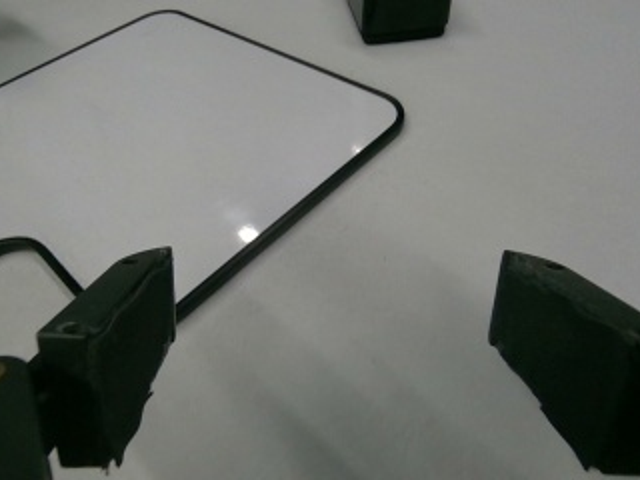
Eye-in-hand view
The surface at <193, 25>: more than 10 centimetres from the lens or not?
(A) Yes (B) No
A
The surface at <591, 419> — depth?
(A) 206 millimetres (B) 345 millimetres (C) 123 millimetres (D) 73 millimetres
D
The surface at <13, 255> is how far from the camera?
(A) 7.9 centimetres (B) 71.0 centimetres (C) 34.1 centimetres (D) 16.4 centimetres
D
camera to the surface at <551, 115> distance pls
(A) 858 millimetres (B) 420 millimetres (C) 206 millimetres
C
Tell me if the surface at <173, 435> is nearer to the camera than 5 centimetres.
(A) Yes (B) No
B
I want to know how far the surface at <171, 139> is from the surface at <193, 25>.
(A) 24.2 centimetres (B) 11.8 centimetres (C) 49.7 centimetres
B
